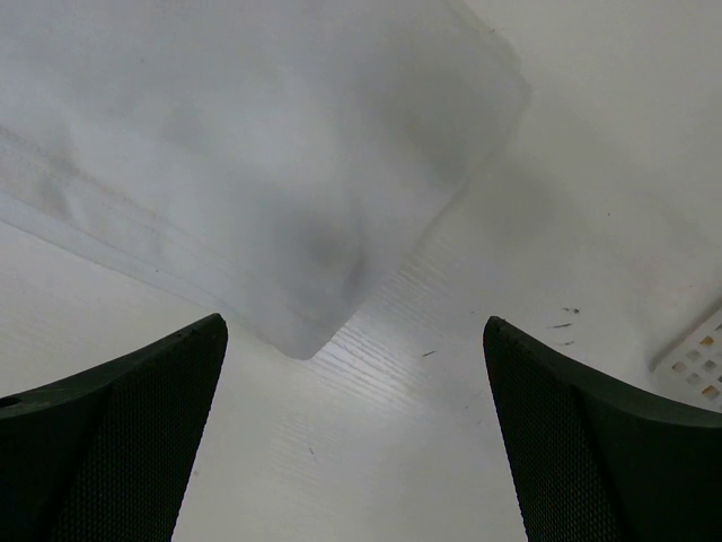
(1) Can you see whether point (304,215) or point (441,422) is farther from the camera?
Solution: Point (441,422)
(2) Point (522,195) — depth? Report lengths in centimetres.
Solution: 22.4cm
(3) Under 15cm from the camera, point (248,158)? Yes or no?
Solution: No
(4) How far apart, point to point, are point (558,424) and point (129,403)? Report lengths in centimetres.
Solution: 8.8cm
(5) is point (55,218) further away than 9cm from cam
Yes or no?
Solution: Yes
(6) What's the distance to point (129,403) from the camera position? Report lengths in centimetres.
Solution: 9.0cm
